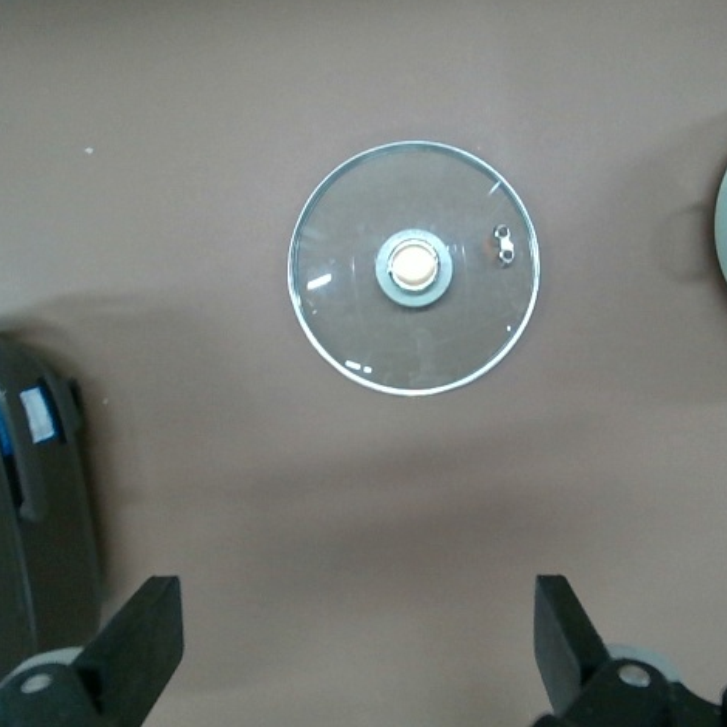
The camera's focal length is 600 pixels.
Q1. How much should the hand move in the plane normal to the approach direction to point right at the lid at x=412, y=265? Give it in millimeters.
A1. right 23 mm, then up 116 mm

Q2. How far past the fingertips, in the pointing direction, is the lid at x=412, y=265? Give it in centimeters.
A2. 39.2 cm

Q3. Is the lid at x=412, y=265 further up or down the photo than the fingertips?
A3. up

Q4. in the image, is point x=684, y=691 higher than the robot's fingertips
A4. no

